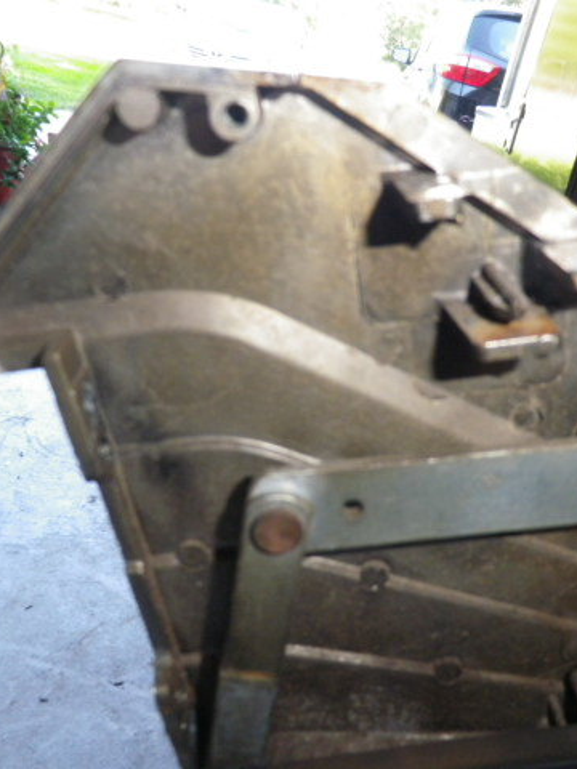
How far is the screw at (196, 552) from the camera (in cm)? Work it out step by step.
Endpoints: (176, 554), (211, 554)
True size ≈ 2.2 cm
Apparent size = 211 - 176 = 35 px
Focal length ≈ 740 px
Distance from the camera = focal length * true size / apparent size = 740 * 2.2 / 35 = 46.5 cm
